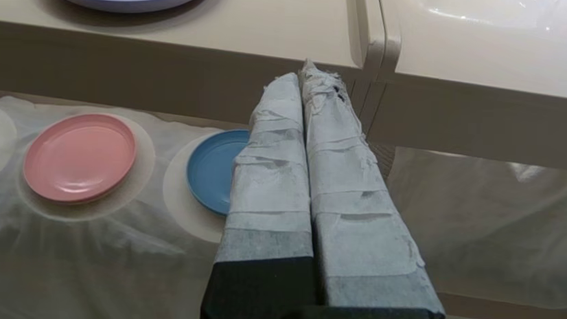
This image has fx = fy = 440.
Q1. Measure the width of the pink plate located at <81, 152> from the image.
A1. 20.0 centimeters.

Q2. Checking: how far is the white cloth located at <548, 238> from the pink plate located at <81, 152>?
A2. 84.1 centimeters.

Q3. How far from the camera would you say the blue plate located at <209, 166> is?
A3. 82.8 centimeters.

